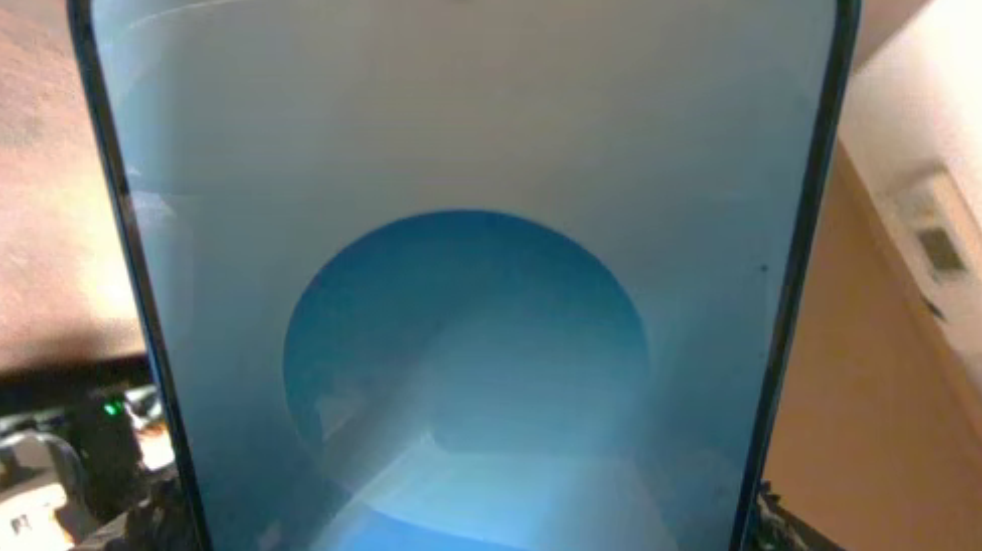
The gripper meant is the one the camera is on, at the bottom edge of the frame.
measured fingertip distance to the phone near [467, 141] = 2.2in
